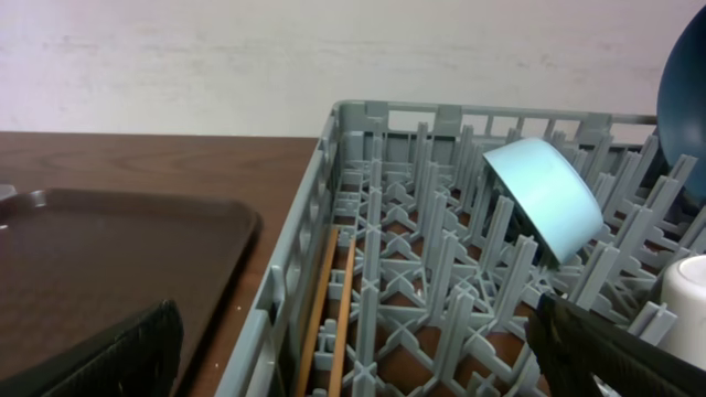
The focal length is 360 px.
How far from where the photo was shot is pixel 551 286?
0.311m

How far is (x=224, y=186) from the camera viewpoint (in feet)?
1.529

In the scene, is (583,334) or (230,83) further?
(230,83)

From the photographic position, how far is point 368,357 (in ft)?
0.763

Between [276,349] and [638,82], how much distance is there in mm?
652

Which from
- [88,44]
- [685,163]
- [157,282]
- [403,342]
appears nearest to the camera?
[403,342]

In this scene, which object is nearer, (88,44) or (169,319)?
(169,319)

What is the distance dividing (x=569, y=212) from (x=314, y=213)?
0.203 meters

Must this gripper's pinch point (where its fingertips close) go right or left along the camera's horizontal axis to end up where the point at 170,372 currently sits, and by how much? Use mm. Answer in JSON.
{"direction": "left", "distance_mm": 46}

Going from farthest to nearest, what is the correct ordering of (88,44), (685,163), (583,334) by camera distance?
1. (88,44)
2. (685,163)
3. (583,334)

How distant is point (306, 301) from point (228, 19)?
17.20 inches

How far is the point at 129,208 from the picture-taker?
415mm

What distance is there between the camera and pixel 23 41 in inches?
20.86

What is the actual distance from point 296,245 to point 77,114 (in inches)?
22.30

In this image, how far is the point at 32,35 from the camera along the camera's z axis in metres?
0.526

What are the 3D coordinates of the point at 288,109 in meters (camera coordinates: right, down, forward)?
(-0.099, -0.141, 0.578)

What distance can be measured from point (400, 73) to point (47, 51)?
0.536 m

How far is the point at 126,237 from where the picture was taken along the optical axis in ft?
1.219

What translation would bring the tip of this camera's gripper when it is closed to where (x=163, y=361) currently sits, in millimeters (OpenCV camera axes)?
(-46, 6, -7)

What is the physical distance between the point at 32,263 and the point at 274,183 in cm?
25.8

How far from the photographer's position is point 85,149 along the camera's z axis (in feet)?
1.811

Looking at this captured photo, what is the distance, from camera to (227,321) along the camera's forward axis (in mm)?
290

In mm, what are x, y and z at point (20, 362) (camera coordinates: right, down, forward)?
(-234, 118, 253)

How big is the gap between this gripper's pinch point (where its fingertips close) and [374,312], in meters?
0.122

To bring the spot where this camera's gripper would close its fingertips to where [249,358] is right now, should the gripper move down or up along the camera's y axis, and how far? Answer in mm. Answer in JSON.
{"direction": "down", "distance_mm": 37}

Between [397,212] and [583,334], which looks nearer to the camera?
[583,334]

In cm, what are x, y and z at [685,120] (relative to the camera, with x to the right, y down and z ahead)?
(37.6, -8.5, 39.7)
